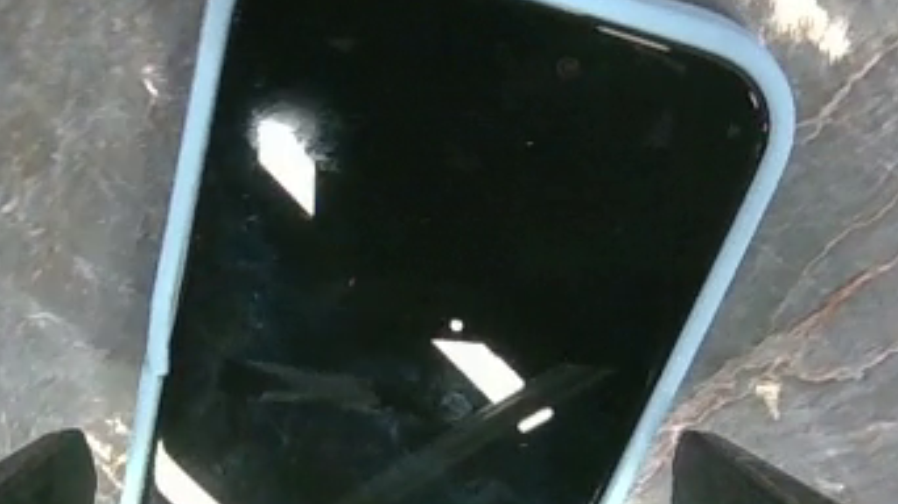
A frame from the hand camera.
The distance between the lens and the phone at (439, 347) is 149 mm.
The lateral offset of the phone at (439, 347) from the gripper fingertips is 9 mm to the right.
